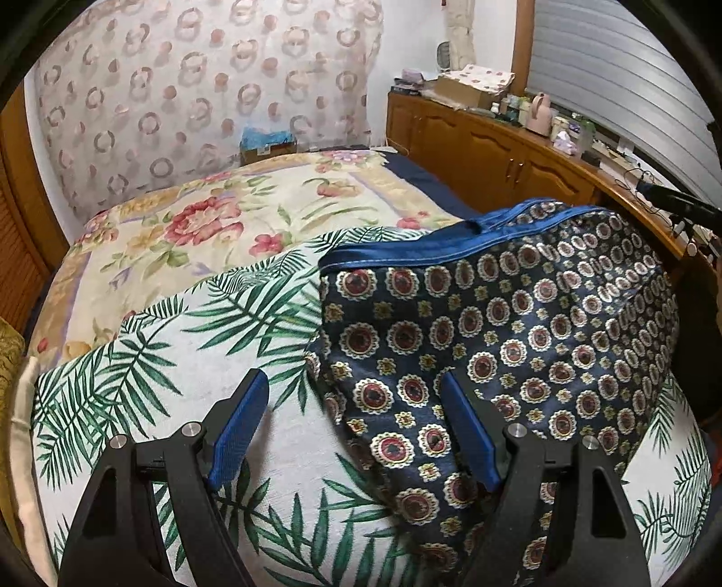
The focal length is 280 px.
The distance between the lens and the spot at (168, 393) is 4.9 inches.
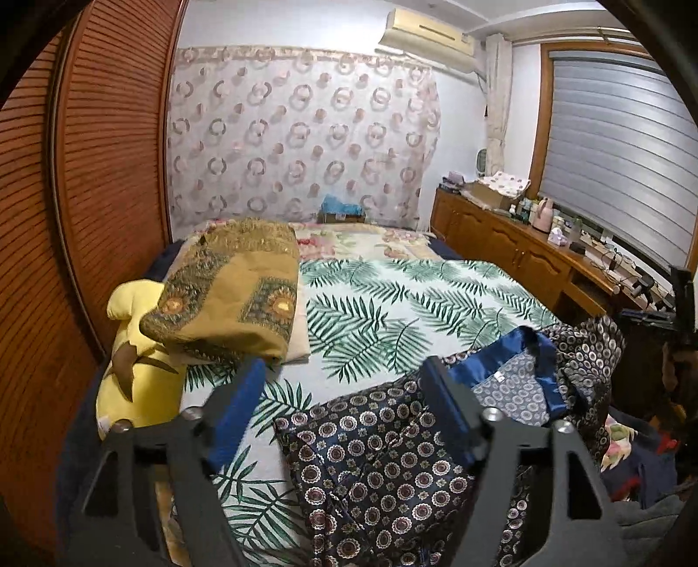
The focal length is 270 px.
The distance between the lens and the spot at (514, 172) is 66.5 inches.
